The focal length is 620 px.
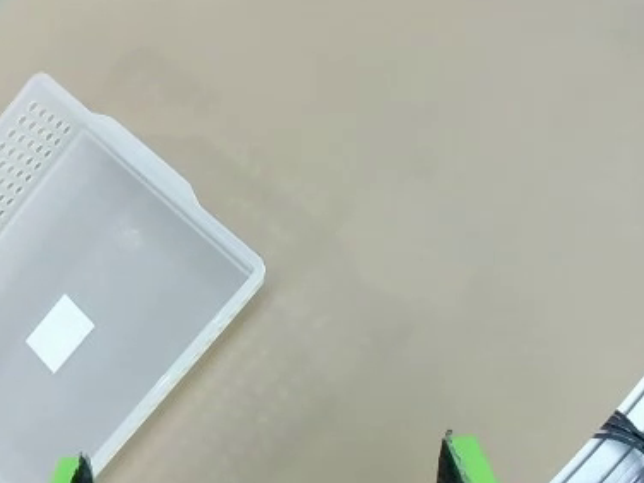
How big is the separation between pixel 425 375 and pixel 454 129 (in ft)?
0.56

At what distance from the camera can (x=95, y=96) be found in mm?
453

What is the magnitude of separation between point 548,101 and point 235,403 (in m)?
0.31

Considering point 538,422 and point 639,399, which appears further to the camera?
point 639,399

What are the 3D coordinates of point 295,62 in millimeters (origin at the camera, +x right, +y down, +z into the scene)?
(-18, -132, 445)

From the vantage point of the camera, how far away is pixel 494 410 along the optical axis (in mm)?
401

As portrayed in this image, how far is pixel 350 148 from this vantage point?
0.43 metres

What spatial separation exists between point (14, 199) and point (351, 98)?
0.27 meters

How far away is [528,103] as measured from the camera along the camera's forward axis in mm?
429

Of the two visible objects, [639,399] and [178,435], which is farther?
[639,399]

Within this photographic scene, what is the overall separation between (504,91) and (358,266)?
166 millimetres

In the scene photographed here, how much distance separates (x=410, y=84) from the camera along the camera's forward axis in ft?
1.43

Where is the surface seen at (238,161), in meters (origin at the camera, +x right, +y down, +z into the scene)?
(-0.058, -0.057, 0.438)

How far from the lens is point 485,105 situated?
16.97 inches

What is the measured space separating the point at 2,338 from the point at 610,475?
0.54 m

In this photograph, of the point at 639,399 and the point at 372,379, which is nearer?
the point at 372,379

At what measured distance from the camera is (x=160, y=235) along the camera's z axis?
43.6cm

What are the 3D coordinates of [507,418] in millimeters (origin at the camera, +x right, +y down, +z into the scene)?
(129, 118, 400)

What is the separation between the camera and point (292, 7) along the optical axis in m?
0.45

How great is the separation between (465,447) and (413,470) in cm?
29.6

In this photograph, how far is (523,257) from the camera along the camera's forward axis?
414 millimetres
